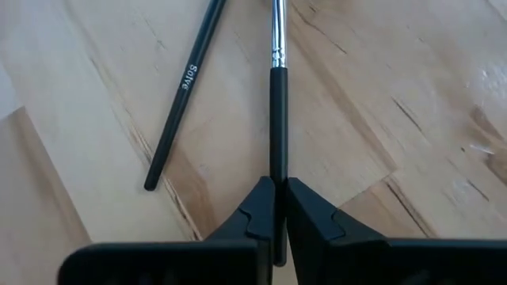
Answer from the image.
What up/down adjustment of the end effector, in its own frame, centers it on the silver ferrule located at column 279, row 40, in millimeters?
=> Up by 58 mm
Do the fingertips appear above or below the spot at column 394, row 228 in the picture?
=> Above
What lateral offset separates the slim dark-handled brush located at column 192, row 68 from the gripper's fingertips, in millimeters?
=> Left by 35 mm
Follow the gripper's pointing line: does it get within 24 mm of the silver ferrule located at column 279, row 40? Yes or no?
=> No
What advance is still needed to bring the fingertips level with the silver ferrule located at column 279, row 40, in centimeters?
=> 0.8 cm
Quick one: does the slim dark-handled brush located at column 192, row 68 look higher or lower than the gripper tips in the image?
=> Higher
